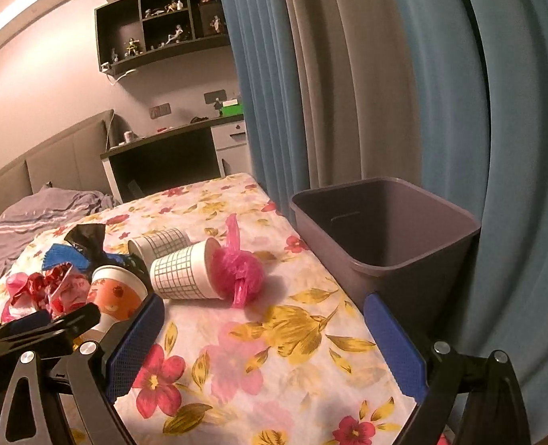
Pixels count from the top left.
What distance is the spot at <221, 329> from the camera at in cm?
Answer:
The distance from the camera to the spot at <221, 329> is 21 centimetres.
What is the distance between the camera and the spot at <280, 294> in cm?
Answer:
Relative to the camera, the spot at <280, 294> sits at a depth of 25 centimetres.
Give the depth of the spot at <166, 392> relative to the camera. In cm, please.
Answer:
The spot at <166, 392> has a depth from the camera of 15 centimetres.
Estimate how far from the lens the spot at <224, 225> is. In cm, please.
Answer:
The image puts the spot at <224, 225> at a depth of 41 centimetres.
So how far away from us is the spot at <186, 113> in this picture in cm?
Answer:
The distance between the lens and the spot at <186, 113> is 172 centimetres.
